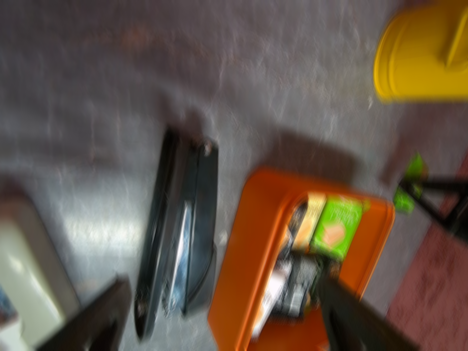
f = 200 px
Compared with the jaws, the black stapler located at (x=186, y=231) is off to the left.
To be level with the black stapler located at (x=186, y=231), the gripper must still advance 5.3 centimeters.
